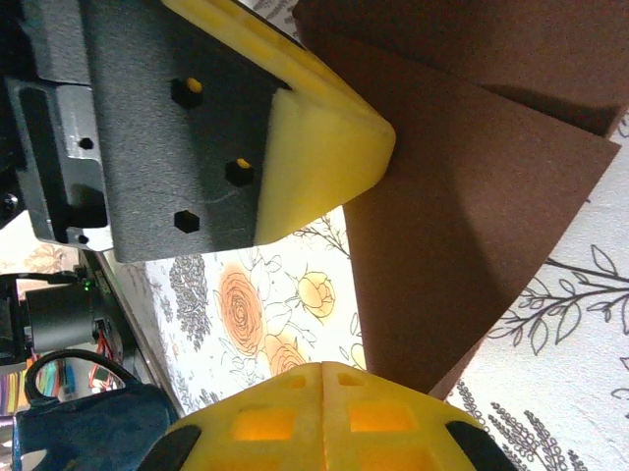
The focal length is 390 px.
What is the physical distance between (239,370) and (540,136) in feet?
0.521

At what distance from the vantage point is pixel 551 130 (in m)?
0.071

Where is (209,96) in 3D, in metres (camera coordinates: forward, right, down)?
(0.067, -0.019, -0.024)

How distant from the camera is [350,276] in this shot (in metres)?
0.118

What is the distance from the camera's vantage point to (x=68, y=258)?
1.791 feet

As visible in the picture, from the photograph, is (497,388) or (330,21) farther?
(330,21)

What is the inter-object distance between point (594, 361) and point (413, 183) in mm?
52

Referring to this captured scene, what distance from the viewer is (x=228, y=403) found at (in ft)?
0.230

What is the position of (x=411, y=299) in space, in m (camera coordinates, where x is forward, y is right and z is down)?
(0.099, 0.024, 0.017)

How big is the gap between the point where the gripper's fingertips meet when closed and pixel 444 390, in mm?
31

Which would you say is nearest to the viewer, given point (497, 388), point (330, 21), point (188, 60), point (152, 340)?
point (188, 60)

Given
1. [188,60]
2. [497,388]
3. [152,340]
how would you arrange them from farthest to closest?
[152,340], [497,388], [188,60]

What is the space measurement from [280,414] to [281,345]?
8.2cm

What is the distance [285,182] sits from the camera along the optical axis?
0.256 feet

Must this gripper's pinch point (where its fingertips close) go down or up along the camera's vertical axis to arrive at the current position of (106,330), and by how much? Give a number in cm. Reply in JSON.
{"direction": "down", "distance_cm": 5.8}

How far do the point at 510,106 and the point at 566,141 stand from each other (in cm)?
1.3

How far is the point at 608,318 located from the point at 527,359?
0.018 metres

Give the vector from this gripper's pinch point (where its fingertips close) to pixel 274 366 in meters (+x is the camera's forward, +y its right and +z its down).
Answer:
(0.063, -0.019, 0.018)

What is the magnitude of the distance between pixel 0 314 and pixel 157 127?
363mm

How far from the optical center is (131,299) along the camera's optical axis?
12.80 inches

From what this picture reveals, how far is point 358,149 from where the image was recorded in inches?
3.39

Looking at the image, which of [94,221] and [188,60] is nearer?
[188,60]

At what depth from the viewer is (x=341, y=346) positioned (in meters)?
0.124

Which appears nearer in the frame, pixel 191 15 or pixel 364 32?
pixel 191 15

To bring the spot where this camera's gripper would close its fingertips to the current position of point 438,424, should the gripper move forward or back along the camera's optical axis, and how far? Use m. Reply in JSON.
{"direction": "back", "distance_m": 0.031}

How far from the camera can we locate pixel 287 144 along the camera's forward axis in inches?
2.87

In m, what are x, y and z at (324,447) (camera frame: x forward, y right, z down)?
(0.058, 0.001, 0.033)
